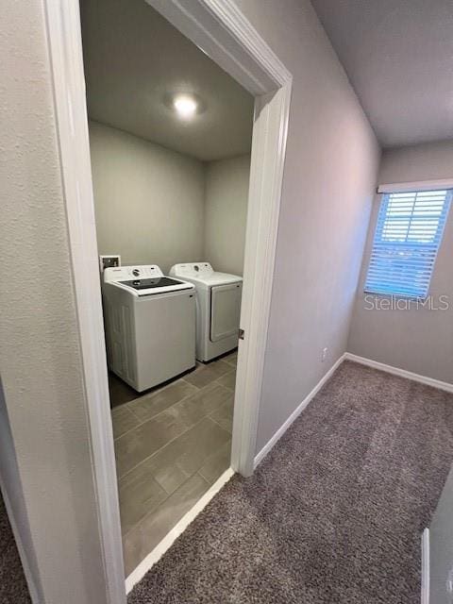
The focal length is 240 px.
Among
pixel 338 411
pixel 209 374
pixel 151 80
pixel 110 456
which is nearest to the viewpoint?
pixel 110 456

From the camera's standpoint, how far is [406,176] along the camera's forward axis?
2.40 m

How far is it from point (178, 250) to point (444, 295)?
2925 millimetres

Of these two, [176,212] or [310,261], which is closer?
[310,261]

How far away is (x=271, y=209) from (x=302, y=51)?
70cm

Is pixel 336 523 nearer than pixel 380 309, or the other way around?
pixel 336 523

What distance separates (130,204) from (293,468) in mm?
2689

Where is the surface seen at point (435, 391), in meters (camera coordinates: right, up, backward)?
(2.13, -0.91, -2.44)

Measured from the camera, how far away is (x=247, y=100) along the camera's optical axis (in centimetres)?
168

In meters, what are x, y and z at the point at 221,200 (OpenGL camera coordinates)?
(-0.07, 1.33, -3.14)

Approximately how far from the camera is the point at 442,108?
5.54ft

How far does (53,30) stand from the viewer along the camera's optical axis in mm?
421

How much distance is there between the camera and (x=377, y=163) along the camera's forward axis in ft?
8.02

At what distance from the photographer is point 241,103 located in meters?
1.72

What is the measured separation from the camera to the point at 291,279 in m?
1.38

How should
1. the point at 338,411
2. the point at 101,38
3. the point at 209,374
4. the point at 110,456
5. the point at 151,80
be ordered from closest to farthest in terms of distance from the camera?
1. the point at 110,456
2. the point at 101,38
3. the point at 151,80
4. the point at 338,411
5. the point at 209,374

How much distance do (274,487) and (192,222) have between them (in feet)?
9.46

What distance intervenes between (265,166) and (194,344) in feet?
6.26

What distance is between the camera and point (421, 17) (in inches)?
41.0

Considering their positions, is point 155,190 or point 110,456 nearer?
point 110,456

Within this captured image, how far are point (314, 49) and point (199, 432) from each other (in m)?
2.32

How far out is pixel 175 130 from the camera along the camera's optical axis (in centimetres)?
223

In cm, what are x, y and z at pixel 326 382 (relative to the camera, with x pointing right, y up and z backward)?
(103, -83, -247)
